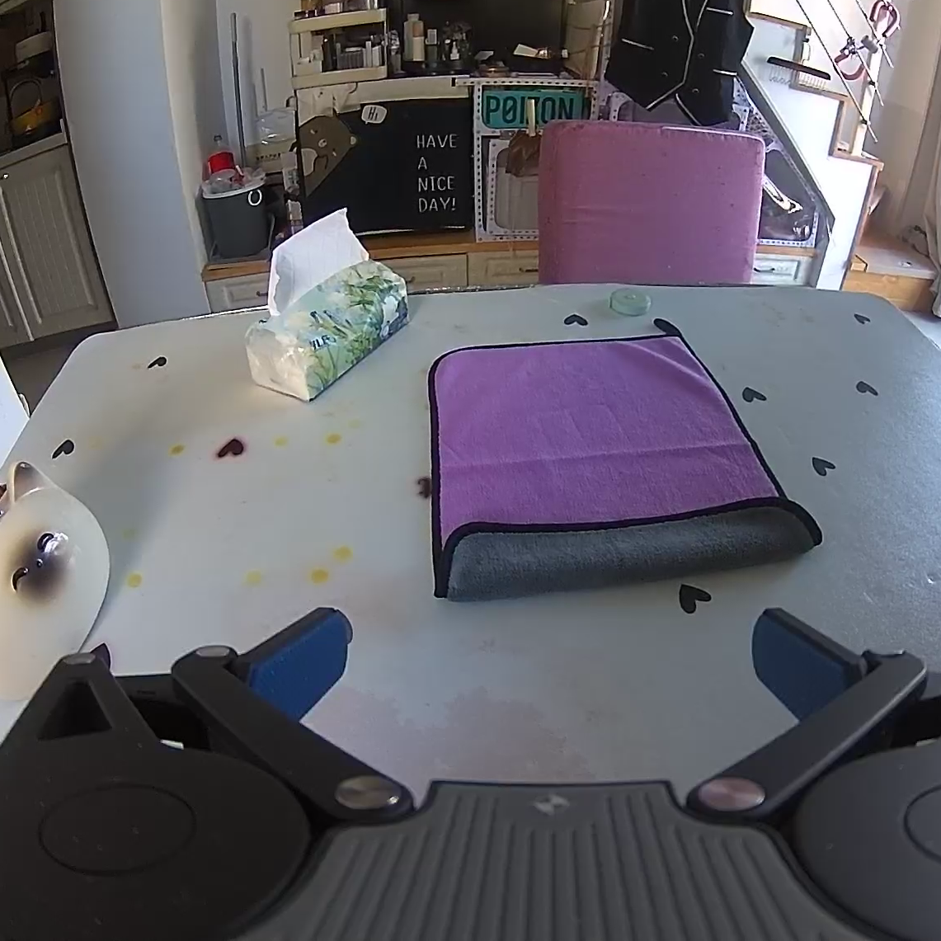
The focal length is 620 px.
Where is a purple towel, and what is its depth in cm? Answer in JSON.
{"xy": [593, 430], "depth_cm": 55.7}
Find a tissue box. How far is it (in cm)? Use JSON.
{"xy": [327, 339], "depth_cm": 55.5}
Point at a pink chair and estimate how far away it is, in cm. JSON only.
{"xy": [651, 207], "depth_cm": 180.8}
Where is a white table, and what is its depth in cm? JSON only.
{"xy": [921, 446], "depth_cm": 57.7}
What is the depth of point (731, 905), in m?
0.045
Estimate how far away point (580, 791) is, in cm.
6.2
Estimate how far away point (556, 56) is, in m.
1.896
